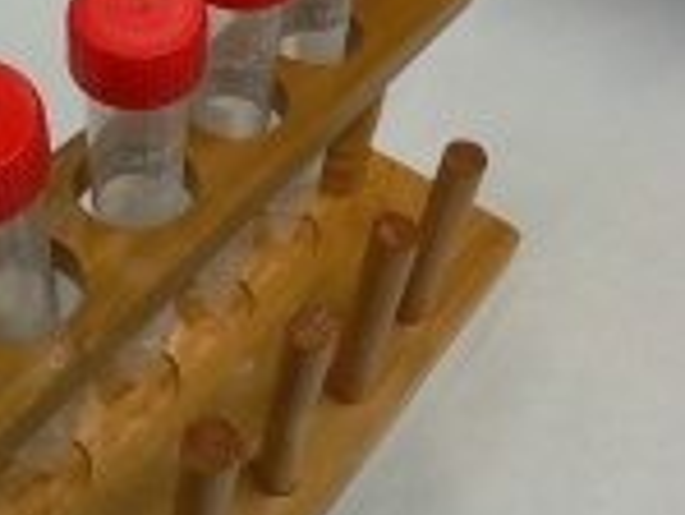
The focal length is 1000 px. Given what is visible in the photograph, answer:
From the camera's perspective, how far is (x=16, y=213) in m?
0.126

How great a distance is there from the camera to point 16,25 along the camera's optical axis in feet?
1.088

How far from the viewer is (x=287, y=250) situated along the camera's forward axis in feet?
0.875

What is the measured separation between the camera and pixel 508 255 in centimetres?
28.3

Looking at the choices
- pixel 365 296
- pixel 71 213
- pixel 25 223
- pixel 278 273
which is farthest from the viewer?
pixel 278 273

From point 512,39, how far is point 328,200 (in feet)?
0.412

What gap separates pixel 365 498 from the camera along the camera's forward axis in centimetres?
24.4

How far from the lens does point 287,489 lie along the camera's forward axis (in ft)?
0.729

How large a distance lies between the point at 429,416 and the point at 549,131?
0.121 metres

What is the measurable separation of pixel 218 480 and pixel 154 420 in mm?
69

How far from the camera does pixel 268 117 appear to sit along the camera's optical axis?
0.636ft

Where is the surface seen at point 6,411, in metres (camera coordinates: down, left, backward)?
(0.023, 0.050, -0.148)

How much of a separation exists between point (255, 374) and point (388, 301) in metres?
0.047

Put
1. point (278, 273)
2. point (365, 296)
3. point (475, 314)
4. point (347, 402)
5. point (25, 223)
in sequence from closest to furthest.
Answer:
point (25, 223)
point (365, 296)
point (347, 402)
point (278, 273)
point (475, 314)

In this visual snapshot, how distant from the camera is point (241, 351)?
0.245 meters

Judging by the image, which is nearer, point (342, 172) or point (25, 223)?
point (25, 223)

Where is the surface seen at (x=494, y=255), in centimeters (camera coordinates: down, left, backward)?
(-0.1, -4.0, -27.9)

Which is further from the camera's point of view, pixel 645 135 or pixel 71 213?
pixel 645 135

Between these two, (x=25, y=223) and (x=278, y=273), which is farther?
(x=278, y=273)

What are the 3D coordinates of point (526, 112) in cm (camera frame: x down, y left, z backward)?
(-4.9, -6.1, -34.2)

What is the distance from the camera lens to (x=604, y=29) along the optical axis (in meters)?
0.377

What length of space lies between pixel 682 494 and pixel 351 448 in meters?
0.084
